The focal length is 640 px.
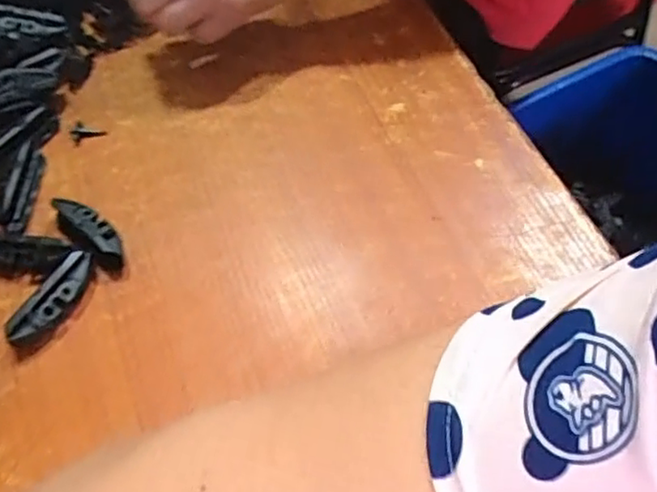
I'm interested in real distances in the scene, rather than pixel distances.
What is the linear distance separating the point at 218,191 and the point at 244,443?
10.84 inches

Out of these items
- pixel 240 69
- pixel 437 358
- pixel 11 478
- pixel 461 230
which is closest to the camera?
pixel 437 358

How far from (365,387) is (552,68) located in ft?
2.673

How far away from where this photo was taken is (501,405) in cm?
17.9

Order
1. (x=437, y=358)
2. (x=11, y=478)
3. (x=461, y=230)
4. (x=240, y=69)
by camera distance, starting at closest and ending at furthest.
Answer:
1. (x=437, y=358)
2. (x=11, y=478)
3. (x=461, y=230)
4. (x=240, y=69)

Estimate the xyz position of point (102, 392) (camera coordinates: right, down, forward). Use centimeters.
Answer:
(-13.5, 8.7, 38.3)

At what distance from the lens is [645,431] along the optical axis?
0.164m

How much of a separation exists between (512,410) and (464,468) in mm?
21

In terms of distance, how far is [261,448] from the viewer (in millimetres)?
205

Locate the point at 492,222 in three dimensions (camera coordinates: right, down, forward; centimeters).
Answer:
(11.0, -1.6, 43.3)

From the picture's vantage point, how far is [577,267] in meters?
0.410

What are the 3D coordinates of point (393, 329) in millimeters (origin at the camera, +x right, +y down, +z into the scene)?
(40, 52, 399)

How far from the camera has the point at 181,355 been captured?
0.395 meters

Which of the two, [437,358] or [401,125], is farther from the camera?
[401,125]

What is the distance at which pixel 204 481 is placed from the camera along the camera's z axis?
0.666 ft

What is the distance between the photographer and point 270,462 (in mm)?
201

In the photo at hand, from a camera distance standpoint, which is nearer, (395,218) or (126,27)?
(395,218)

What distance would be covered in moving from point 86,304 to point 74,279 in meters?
0.019

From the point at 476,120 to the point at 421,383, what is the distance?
1.058ft

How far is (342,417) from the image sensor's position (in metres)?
0.201

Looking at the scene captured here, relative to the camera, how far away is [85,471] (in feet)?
0.733

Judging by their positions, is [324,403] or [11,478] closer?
[324,403]

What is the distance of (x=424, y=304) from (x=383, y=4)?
0.267 m
